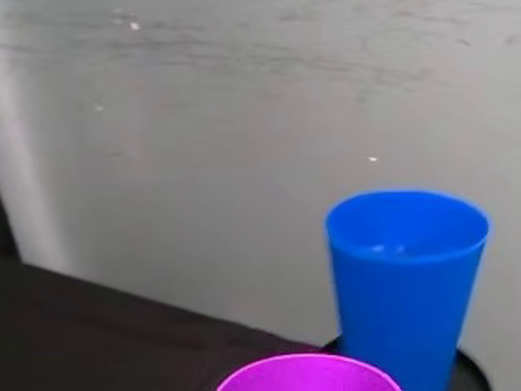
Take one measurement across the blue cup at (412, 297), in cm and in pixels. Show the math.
True size ≈ 5.0 cm
Edges: (334, 276), (464, 311)
Size in the image = √((464 - 334)² + (311 - 276)²) = 135 px
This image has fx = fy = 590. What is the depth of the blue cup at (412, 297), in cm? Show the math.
Distance = focal length · true size / size in the image = 590 · 5.0 / 135 = 21.9 cm
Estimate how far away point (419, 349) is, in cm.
22.6
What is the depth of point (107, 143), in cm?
85.8
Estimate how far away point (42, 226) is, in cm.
100.8
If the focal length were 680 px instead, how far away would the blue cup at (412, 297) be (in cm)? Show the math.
Distance = focal length · true size / size in the image = 680 · 5.0 / 135 = 25.2 cm
